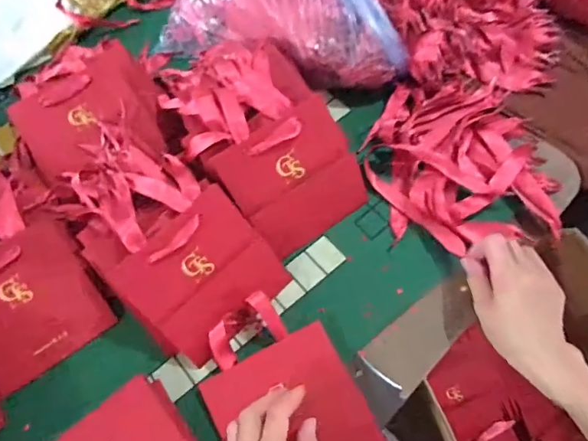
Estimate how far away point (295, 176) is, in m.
0.469
